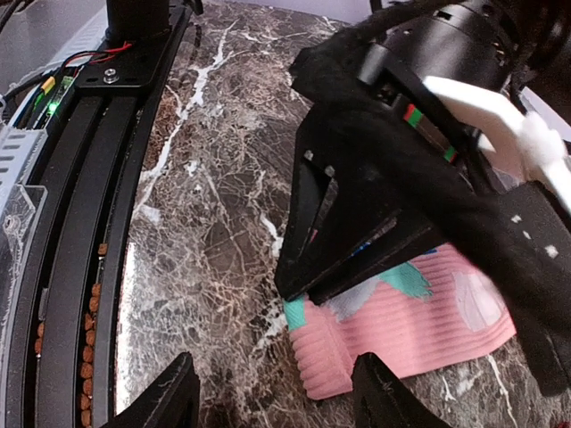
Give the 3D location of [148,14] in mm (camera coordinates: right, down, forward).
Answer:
(-116, -181, 219)

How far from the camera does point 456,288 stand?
0.565 feet

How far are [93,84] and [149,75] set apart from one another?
4.8 cm

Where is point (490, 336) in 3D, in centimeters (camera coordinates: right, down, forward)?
(13.9, 8.0, 15.5)

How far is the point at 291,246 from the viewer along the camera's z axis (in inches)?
5.45

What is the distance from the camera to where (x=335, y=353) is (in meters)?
0.13

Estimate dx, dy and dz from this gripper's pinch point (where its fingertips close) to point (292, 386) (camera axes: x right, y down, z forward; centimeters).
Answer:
(0.7, 3.1, 3.7)

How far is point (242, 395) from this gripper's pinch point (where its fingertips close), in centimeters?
4.7

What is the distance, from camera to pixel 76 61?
0.716 feet

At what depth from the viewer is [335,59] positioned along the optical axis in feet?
0.29

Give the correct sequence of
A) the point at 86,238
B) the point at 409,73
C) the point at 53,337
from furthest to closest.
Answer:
the point at 86,238 > the point at 53,337 > the point at 409,73

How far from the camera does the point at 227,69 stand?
259mm

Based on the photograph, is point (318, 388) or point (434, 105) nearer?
point (434, 105)

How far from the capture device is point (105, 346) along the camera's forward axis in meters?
0.12

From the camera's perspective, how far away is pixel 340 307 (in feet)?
0.49

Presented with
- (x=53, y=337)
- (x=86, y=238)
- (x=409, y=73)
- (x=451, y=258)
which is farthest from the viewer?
(x=451, y=258)

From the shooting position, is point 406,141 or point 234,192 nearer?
point 406,141

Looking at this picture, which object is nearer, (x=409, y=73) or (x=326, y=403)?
(x=409, y=73)

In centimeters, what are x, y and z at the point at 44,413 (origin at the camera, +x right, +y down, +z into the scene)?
(-10.9, 9.3, 9.3)

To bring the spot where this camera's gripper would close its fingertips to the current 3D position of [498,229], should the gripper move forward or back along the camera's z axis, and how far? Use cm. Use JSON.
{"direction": "back", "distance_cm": 3.7}

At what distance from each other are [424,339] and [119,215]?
0.18 m

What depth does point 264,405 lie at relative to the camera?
0.405 ft

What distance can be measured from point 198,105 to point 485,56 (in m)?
0.20

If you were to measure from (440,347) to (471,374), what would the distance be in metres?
0.04

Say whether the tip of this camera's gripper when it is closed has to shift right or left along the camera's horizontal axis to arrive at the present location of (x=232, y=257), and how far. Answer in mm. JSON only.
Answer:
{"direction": "left", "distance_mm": 24}

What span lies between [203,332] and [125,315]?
40 mm

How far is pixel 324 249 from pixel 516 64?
0.12 m
